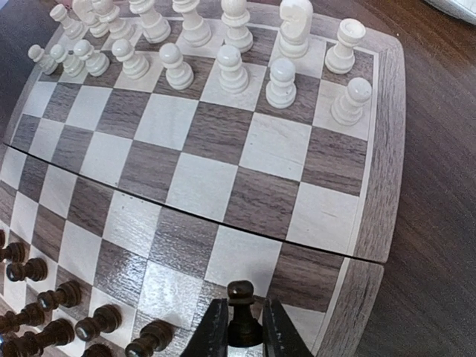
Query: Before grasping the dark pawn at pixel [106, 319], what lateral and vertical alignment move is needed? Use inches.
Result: left 2.8 inches; down 0.9 inches
